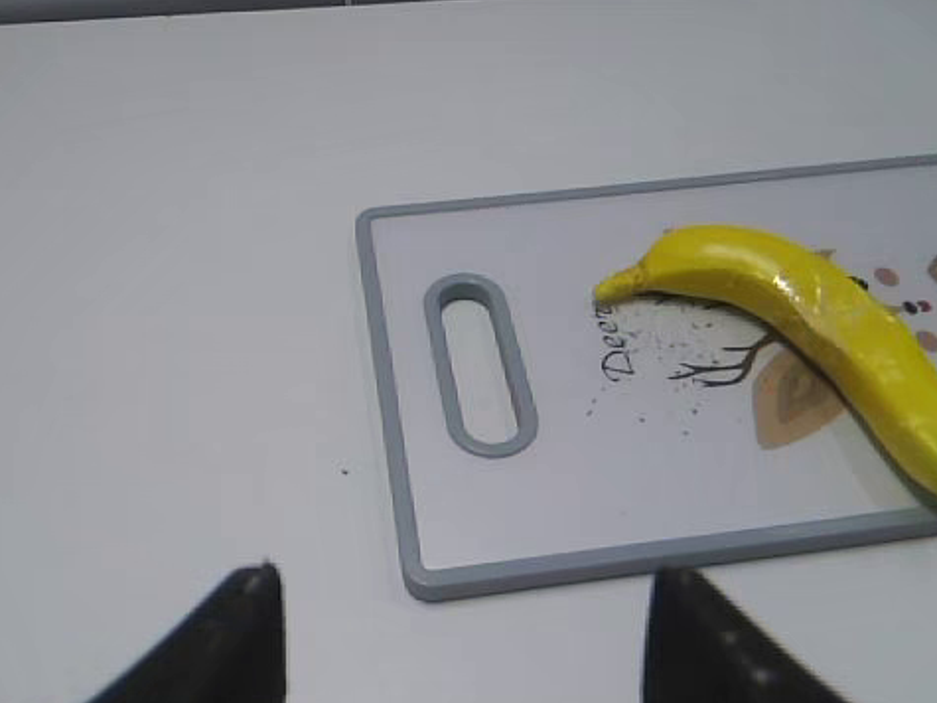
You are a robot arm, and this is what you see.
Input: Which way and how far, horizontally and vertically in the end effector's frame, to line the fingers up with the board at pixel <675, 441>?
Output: right by 3.7 inches, then down by 3.8 inches
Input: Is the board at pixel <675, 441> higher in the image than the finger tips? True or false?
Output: true
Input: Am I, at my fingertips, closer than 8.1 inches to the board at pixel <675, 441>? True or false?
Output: false
